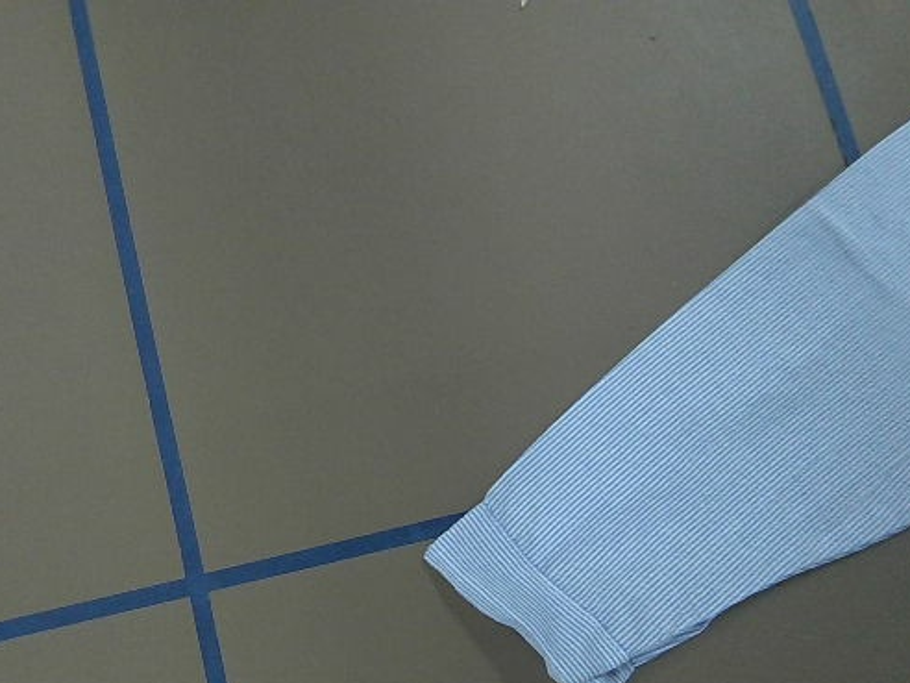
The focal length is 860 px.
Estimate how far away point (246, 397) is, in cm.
46.2
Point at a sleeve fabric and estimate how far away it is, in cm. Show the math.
Location: (757, 445)
Edge pixels: (670, 320), (862, 547)
Size in the image = √((862 - 670)² + (547 - 320)²) = 297 px
Physical size ≈ 15.1 cm
Depth = focal length × physical size / size in the image = 860 × 15.1 / 297 = 43.7 cm
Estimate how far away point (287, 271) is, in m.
0.470
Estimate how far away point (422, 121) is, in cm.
47.9
